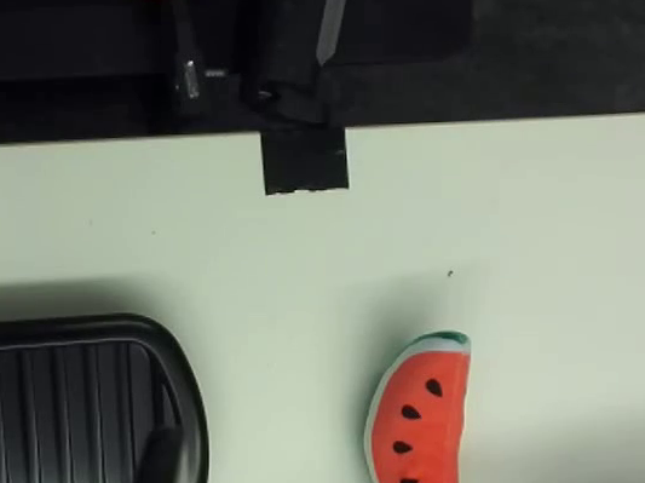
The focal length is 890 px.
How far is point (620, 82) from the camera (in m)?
1.307
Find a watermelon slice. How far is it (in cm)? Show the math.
Location: (418, 402)
Edges: (366, 446), (458, 451)
Apparent size = √((458 − 366)² + (451 − 446)²) = 92 px
Real size ≈ 5.1 cm
Depth = focal length × real size / apparent size = 890 × 5.1 / 92 = 49.3 cm
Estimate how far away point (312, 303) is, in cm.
51.7
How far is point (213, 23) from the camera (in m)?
0.501
